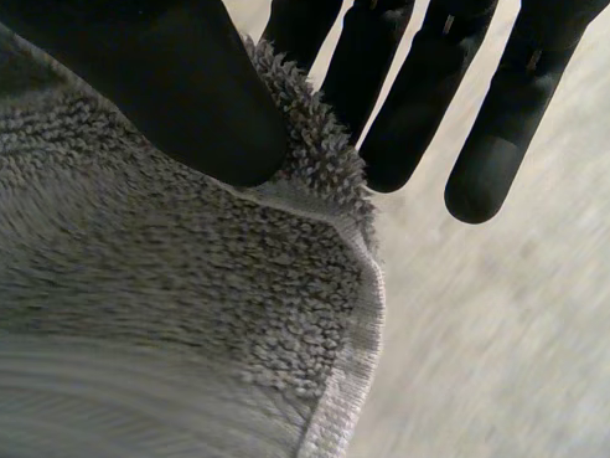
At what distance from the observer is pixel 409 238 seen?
1.631 feet

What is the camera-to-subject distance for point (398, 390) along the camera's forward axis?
49.0cm

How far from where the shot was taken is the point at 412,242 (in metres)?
0.497

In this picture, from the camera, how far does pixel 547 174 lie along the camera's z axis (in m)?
0.530
